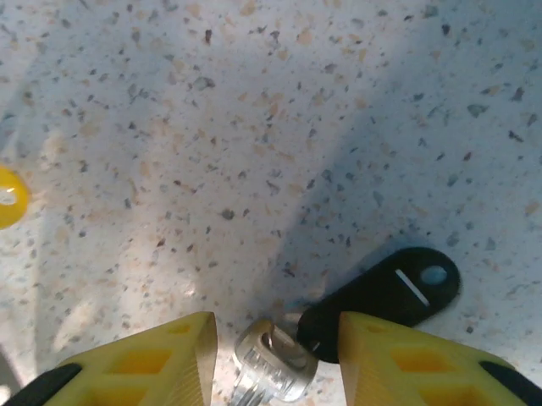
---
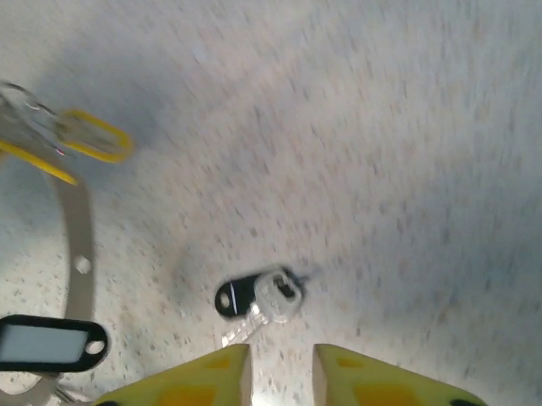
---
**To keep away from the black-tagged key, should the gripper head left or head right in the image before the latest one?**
left

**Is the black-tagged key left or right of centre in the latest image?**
left

